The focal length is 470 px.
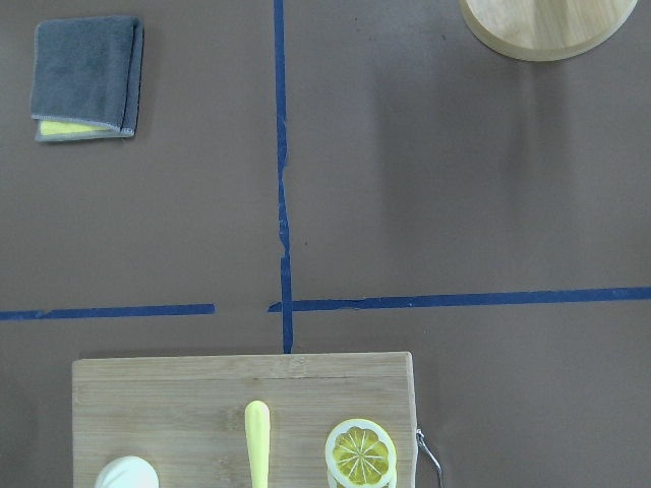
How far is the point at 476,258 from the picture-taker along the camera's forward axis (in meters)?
0.407

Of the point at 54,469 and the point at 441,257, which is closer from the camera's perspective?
the point at 441,257

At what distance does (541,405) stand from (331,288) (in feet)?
0.662

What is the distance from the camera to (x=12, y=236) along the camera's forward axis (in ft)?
1.672

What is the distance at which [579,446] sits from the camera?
1.246 ft

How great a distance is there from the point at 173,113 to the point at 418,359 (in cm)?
34.0

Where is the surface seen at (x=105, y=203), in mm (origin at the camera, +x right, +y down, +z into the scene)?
(-230, -40, 489)

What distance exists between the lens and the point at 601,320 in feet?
1.257

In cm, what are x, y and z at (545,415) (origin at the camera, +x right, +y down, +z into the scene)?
(18.2, 14.3, 38.7)

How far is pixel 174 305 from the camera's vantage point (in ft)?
1.521

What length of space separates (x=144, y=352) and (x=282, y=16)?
0.359 m

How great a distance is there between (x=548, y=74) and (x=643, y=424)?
0.299 m

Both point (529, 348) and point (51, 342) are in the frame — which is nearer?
point (529, 348)

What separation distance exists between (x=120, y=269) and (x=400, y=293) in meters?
0.283

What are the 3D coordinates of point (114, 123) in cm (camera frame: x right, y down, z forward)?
(-21.4, -12.0, 47.5)

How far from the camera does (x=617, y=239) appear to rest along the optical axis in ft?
1.263

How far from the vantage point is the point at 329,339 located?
429 millimetres

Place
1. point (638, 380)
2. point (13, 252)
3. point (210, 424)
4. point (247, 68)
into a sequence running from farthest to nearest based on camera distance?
point (13, 252), point (247, 68), point (210, 424), point (638, 380)

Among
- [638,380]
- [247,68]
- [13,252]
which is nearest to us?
[638,380]

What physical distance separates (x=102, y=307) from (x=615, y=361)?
0.476 metres

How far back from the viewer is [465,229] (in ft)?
1.349

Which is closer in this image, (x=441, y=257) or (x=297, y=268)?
(x=441, y=257)

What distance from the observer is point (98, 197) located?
0.491 m
